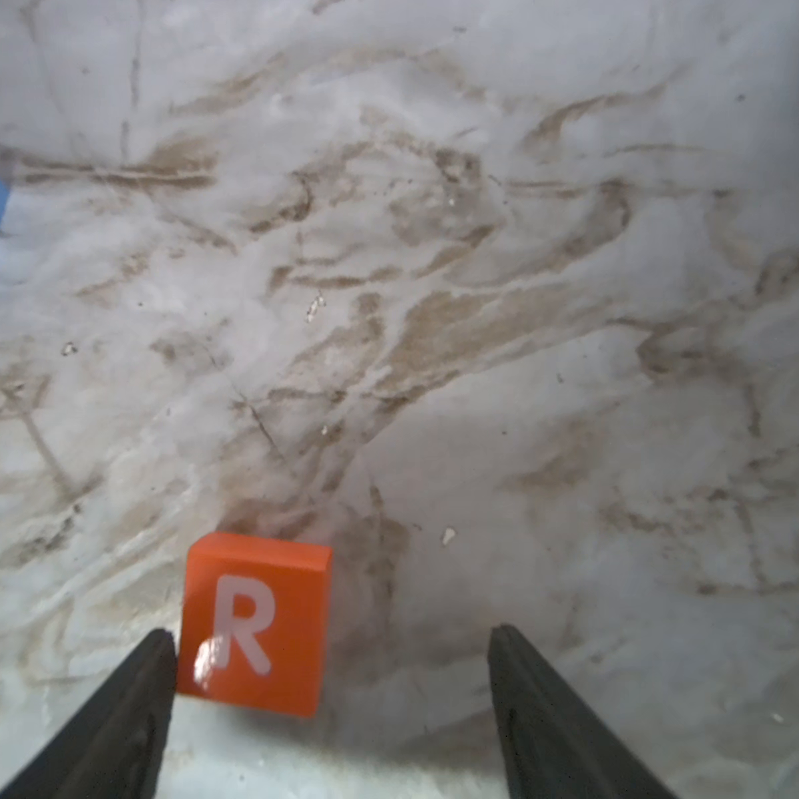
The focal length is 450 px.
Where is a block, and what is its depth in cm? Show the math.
Location: (256, 584)
Endpoints: (182, 613), (326, 632)
Apparent size = √((326 − 182)² + (632 − 613)²) = 145 px
Actual size ≈ 3.0 cm
Distance = focal length × actual size / apparent size = 450 × 3.0 / 145 = 9.3 cm
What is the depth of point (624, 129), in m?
0.103
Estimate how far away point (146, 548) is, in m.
0.111
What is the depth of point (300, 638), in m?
0.092
